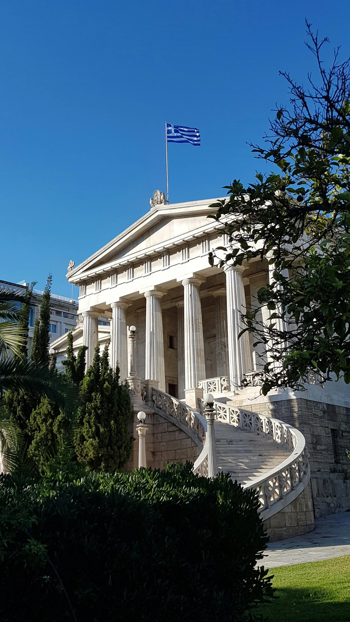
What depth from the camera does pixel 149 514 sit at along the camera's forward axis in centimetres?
521

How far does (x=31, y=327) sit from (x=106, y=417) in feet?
161

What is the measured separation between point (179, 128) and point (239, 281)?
1182cm

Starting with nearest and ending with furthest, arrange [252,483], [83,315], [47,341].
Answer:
1. [252,483]
2. [47,341]
3. [83,315]

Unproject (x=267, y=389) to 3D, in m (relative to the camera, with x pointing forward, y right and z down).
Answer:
(7.98, 1.28, 1.08)

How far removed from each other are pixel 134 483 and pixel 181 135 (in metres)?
33.4

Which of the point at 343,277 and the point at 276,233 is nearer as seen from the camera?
the point at 343,277

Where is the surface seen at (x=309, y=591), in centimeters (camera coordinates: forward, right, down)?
(884, 205, 430)

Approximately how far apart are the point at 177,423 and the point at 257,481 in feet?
23.1

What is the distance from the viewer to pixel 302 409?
26.4 metres

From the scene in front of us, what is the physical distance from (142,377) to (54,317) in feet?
133

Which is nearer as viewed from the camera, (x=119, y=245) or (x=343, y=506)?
(x=343, y=506)

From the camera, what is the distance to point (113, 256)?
1533 inches

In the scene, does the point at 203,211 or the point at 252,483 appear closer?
the point at 252,483

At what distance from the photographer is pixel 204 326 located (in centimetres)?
3966

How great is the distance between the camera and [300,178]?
8195 millimetres

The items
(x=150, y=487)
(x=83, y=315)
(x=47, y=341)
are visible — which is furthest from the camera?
(x=83, y=315)

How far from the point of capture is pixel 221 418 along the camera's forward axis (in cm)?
2633

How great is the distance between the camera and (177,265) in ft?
113

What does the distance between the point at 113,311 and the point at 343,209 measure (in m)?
31.4

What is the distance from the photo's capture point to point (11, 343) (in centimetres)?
1276

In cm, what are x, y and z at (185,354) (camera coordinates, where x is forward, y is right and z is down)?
(3244, 59, 244)

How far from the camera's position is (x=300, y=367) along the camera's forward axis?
658 centimetres
